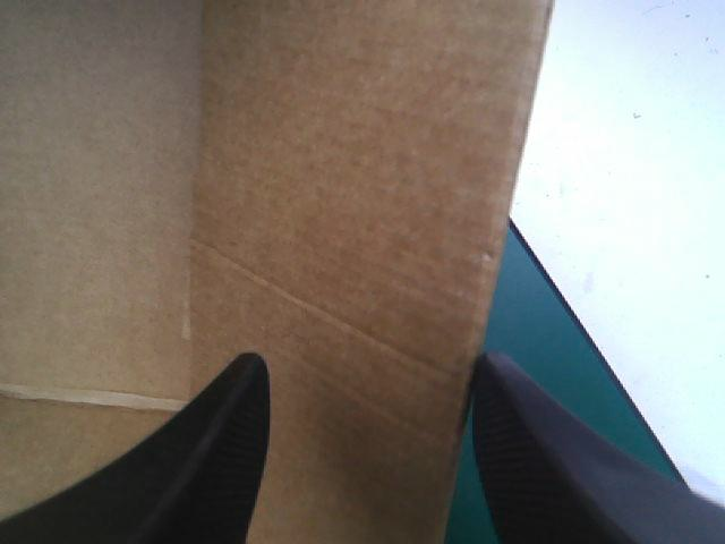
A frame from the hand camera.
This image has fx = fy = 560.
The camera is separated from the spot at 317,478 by 15.9 centimeters.
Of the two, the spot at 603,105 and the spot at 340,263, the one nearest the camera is the spot at 340,263.
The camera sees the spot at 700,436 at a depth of 25.9 centimeters.
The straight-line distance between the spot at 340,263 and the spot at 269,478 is 8.1 centimeters.
